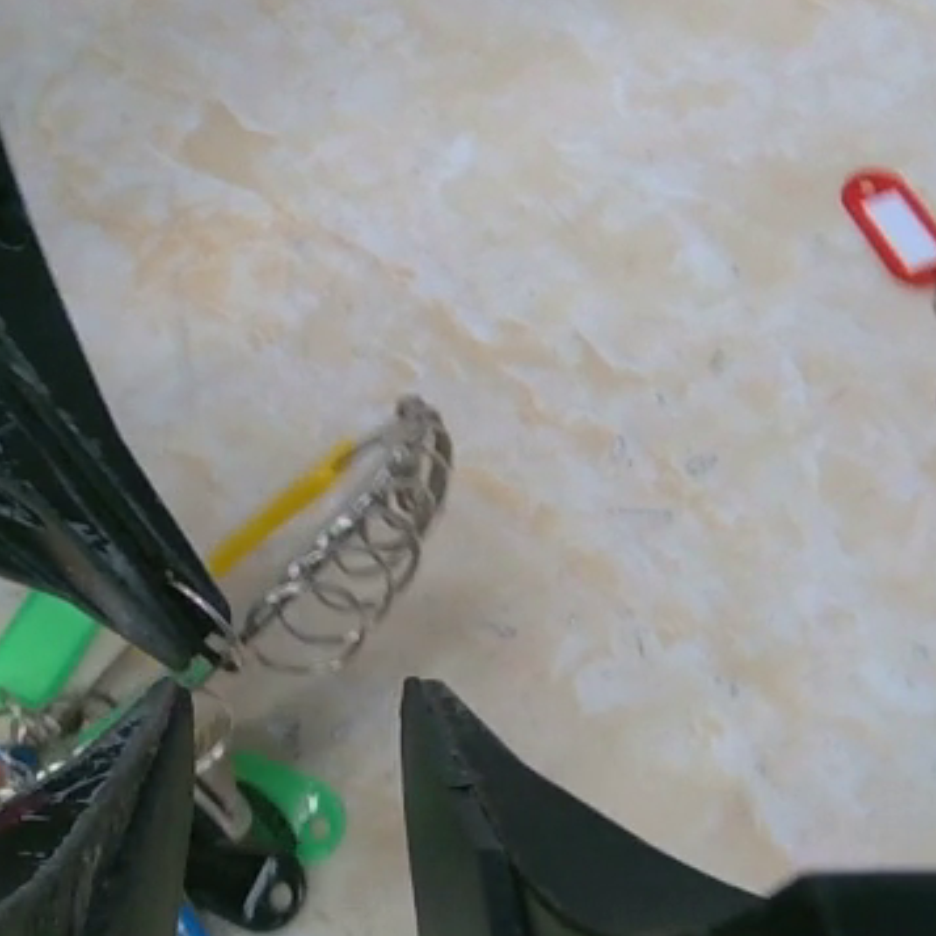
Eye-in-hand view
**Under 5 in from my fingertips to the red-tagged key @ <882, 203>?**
no

